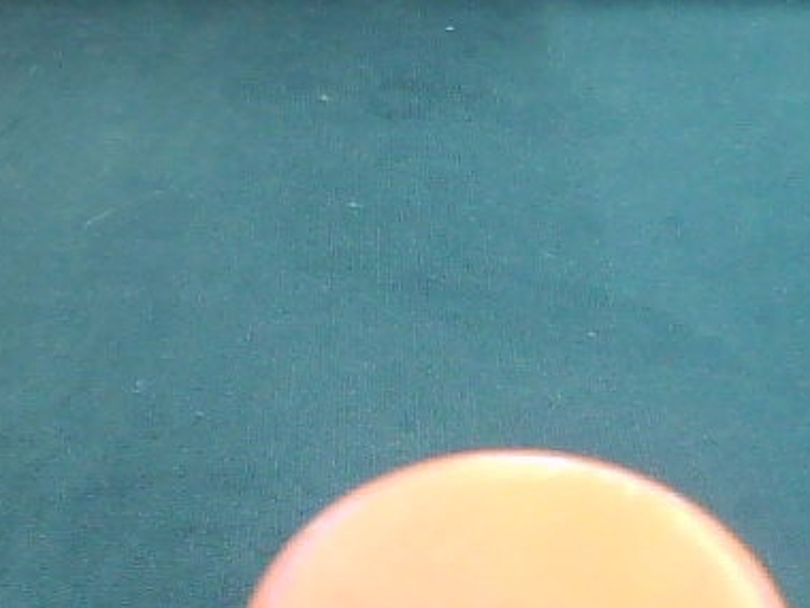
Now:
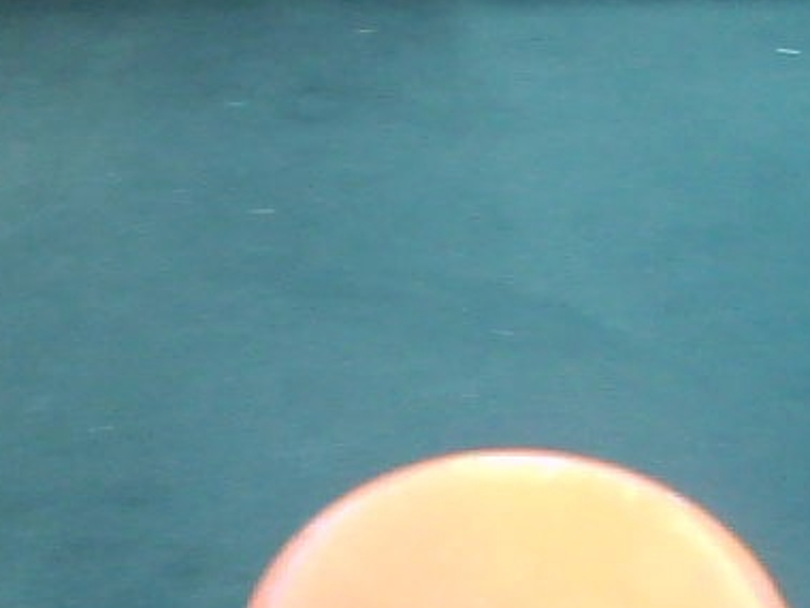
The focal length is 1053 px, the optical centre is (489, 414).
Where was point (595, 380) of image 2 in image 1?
[684, 386]
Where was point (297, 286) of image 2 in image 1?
[386, 281]
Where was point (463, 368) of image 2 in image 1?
[551, 369]
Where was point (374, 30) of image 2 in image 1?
[459, 28]
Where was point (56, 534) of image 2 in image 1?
[153, 518]
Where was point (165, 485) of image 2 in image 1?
[258, 474]
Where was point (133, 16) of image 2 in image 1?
[222, 6]
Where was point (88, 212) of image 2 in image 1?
[180, 200]
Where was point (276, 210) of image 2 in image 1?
[364, 204]
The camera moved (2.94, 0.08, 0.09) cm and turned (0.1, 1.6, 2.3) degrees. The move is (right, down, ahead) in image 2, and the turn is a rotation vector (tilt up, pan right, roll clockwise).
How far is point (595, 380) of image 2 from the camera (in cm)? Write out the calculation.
Match in image 1: (684, 386)
Lens distortion: small
Corrected for the turn = (684, 386) rotated by (-0.1, -1.6, -2.3) degrees = (652, 381)
Disparity in x = 652 − 595 = 57 px
Pixels from centre = 652 − 489 = 163 px
Depth = (focal length × move right − pixels from centre × move ahead) / disparity = (1053 × 2.94 − 163 × 0.09) / 57 = (3095.82 − 14.67) / 57 = 3081.15 / 57 = 54.1 cm
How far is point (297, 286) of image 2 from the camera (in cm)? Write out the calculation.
Match in image 1: (386, 281)
Lens distortion: small
Corrected for the turn = (386, 281) rotated by (-0.1, -1.6, -2.3) degrees = (351, 287)
Disparity in x = 351 − 297 = 54 px
Pixels from centre = 351 − 489 = -138 px
Depth = (focal length × move right − pixels from centre × move ahead) / disparity = (1053 × 2.94 − (-138) × 0.09) / 54 = (3095.82 − (-12.42)) / 54 = 3108.24 / 54 = 57.6 cm
